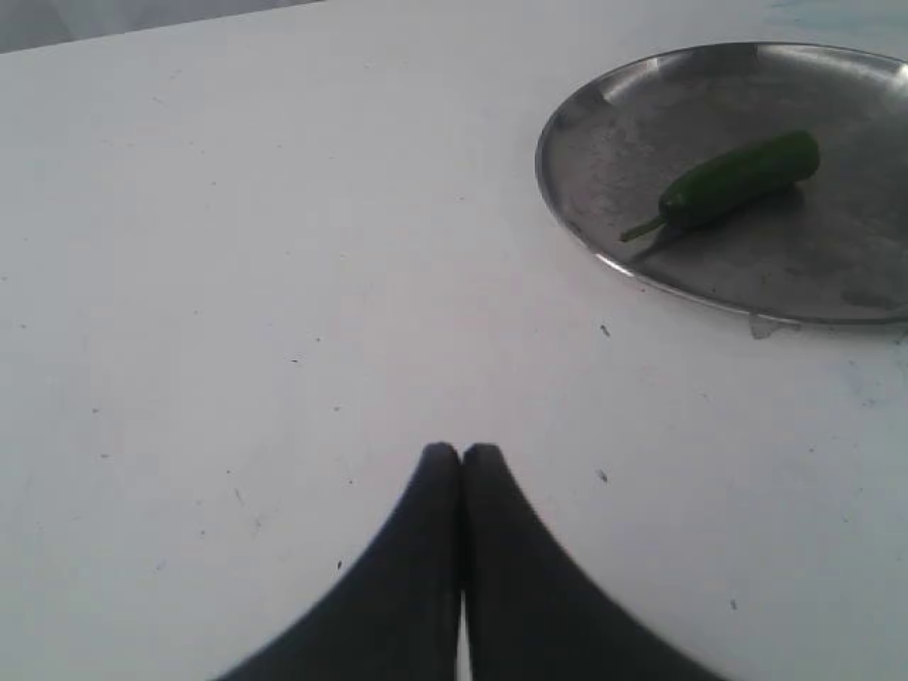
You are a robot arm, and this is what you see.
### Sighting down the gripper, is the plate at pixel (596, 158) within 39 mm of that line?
no

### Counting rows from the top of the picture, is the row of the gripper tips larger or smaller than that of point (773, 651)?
smaller

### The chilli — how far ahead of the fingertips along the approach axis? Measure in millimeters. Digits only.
245

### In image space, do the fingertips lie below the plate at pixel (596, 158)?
yes

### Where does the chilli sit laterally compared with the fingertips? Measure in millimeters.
139 to the right

